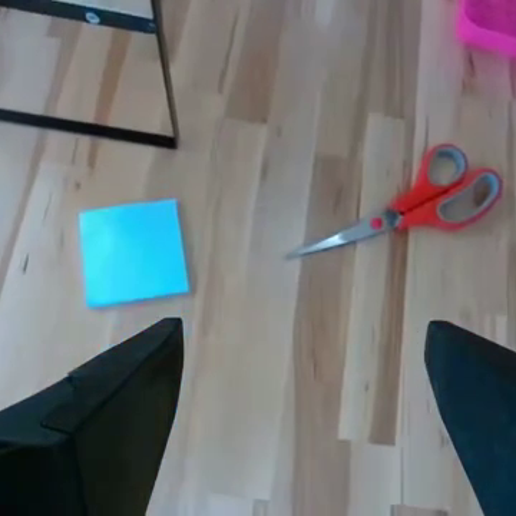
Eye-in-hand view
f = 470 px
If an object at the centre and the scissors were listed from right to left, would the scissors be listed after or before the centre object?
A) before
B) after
A) before
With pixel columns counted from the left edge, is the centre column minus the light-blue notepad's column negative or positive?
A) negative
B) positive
B) positive
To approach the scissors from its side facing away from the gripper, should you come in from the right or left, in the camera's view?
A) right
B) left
A) right
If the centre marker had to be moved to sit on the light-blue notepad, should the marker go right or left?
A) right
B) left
B) left
